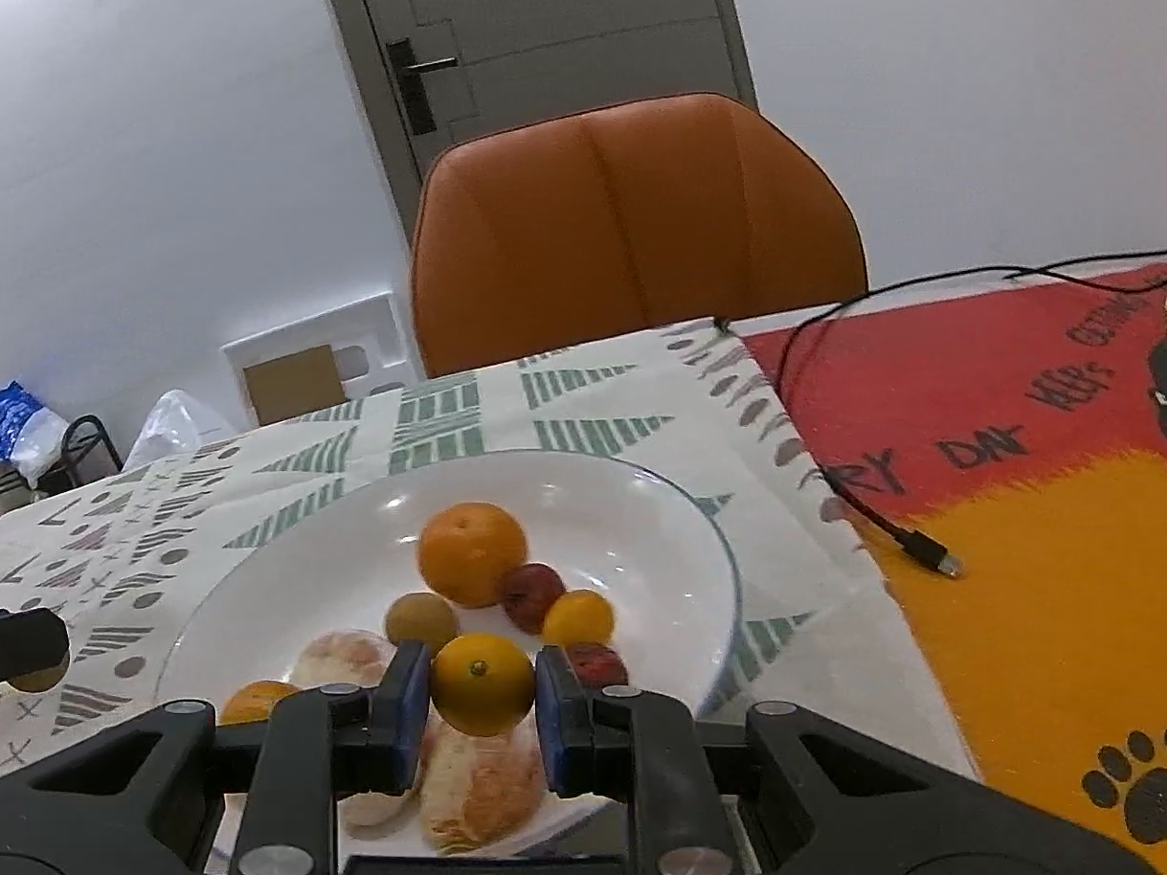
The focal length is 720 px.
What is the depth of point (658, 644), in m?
0.23
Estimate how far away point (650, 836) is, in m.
0.06
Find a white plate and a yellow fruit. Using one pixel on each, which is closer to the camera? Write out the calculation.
White plate: at (698, 546), depth ≈ 23.4 cm
Yellow fruit: at (482, 682), depth ≈ 12.5 cm
Compare the depths: 12.5 < 23.4
Closer to the camera: yellow fruit
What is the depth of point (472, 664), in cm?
12.6
